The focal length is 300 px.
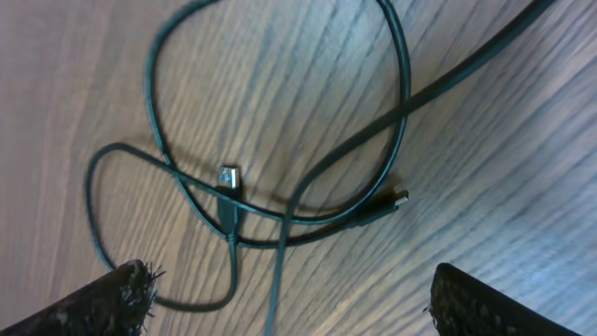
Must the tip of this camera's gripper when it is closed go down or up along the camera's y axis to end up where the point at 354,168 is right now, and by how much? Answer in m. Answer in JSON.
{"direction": "up", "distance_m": 0.034}

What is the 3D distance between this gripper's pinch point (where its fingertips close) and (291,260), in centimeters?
10.2

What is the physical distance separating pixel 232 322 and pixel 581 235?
218mm

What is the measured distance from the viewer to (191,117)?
0.18m

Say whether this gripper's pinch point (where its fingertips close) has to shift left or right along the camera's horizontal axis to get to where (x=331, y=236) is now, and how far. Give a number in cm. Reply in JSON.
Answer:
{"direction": "right", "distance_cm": 2.1}

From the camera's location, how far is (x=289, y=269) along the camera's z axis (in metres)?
0.20

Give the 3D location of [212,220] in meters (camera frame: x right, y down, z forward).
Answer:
(-0.056, 0.036, 0.203)

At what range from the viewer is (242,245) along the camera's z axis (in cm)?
19.8

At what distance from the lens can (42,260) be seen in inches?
11.18

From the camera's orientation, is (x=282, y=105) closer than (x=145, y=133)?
Yes

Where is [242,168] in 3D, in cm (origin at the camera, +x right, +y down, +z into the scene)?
(-3.2, 0.1, 18.3)

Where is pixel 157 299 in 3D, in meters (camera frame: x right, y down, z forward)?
(-0.114, 0.109, 0.247)

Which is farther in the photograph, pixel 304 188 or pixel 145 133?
pixel 145 133

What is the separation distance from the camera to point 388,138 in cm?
15.2

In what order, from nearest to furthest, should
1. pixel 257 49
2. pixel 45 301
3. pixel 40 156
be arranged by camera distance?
1. pixel 257 49
2. pixel 40 156
3. pixel 45 301

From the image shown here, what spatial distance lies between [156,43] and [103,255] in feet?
0.60

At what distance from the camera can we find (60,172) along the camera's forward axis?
237 mm

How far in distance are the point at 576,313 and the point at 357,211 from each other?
0.12 m

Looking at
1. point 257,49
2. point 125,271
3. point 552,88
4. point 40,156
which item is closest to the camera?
point 125,271

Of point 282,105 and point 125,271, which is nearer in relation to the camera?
point 125,271

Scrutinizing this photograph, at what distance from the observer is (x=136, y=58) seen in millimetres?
183

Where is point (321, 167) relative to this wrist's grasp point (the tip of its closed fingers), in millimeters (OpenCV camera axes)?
(14, -34, 72)

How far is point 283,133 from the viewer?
168mm

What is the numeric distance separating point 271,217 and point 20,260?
291 mm

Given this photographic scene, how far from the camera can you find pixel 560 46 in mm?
120

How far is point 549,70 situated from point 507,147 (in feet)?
0.11

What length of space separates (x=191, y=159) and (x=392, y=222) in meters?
0.13
